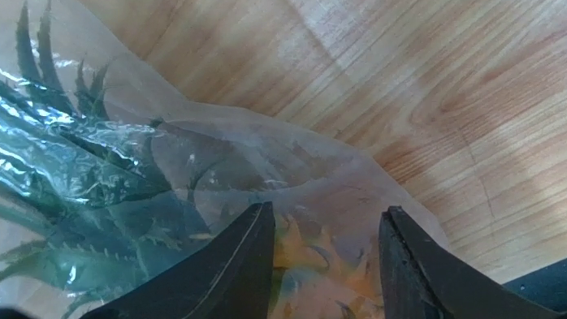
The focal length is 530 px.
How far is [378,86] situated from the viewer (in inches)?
6.80

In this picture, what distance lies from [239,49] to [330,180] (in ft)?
0.182

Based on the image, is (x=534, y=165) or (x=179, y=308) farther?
(x=534, y=165)

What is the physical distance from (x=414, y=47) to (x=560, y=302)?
119mm

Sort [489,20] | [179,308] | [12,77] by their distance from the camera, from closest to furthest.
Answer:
1. [179,308]
2. [489,20]
3. [12,77]

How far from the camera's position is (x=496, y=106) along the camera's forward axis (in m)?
0.162

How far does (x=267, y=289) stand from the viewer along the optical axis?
136 millimetres

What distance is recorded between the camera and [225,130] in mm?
186

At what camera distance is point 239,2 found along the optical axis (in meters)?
0.175

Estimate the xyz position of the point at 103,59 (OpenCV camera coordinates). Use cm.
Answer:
(-6.3, -3.5, 19.0)

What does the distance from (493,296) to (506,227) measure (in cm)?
11.3

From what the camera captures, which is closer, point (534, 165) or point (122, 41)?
point (534, 165)

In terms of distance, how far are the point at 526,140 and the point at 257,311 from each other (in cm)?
10.4

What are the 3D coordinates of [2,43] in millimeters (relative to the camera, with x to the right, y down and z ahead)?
(-93, -38, 180)

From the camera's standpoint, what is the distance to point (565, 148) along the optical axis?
6.35 inches

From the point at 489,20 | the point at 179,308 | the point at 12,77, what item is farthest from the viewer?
the point at 12,77

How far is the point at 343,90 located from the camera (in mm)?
178

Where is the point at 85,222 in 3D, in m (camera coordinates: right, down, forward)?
(-0.067, 0.022, 0.184)

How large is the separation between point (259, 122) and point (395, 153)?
0.163 ft

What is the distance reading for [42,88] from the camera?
0.179 metres

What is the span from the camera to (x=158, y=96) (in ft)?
0.632

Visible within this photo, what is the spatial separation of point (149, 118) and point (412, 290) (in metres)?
0.123

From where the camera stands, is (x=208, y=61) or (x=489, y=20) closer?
(x=489, y=20)
